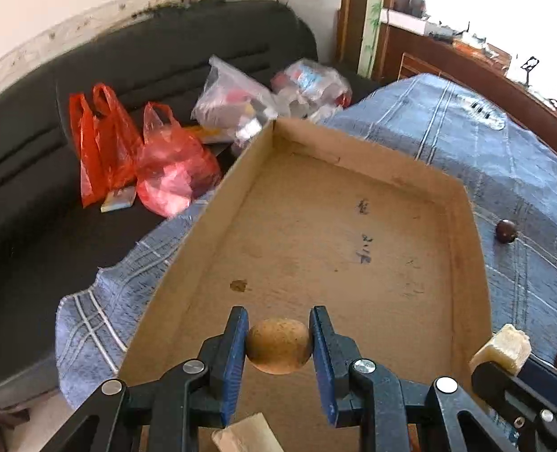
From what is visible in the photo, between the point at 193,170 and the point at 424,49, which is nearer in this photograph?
the point at 193,170

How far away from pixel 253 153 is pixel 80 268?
2.098ft

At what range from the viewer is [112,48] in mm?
639

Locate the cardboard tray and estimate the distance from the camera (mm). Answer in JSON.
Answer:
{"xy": [220, 200], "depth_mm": 187}

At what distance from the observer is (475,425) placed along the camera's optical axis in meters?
0.044

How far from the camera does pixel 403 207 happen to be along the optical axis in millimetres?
241

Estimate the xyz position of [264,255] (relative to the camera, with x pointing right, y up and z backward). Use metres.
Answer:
(-0.010, -0.020, -0.194)

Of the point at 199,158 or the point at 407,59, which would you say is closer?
the point at 199,158

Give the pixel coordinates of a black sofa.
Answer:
[23,183]

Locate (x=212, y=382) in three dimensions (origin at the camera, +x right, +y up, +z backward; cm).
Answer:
(-2.0, -4.7, -7.1)

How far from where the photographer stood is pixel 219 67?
65.4 centimetres

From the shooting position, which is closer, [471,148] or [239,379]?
[239,379]

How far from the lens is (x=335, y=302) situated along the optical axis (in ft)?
0.578

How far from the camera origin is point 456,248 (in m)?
0.213

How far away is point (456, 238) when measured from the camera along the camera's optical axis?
0.216m

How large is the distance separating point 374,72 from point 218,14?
733 mm

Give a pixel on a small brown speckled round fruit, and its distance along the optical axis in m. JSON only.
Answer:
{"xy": [277, 346], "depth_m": 0.100}

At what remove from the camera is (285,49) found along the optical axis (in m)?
0.961

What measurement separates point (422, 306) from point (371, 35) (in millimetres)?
1401

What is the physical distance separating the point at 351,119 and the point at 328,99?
1.831 ft
